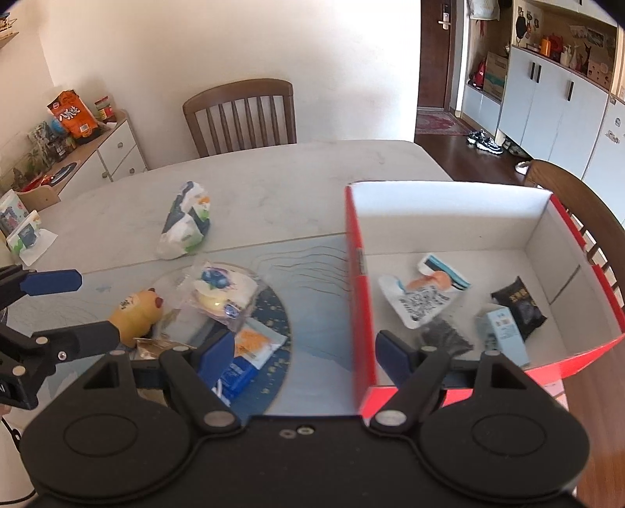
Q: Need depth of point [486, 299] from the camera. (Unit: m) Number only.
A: 0.305
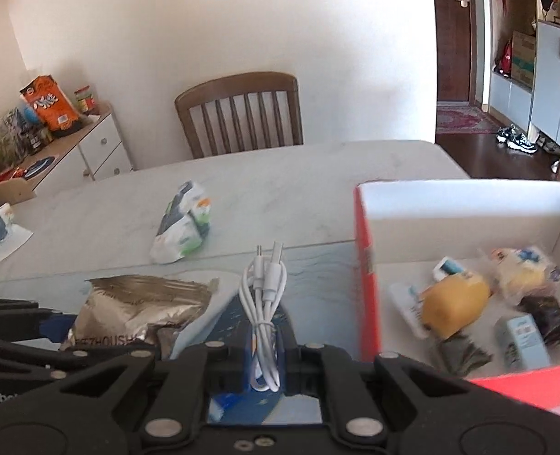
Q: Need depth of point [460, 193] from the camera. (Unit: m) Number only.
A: 0.319
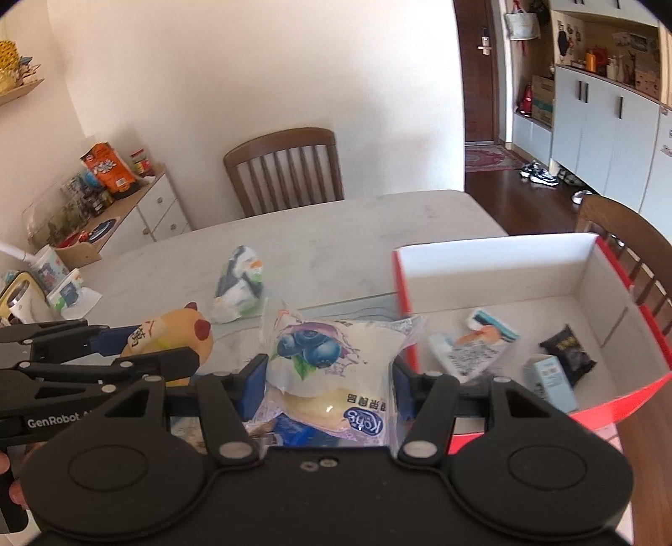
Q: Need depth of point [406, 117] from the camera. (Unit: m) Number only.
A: 1.097
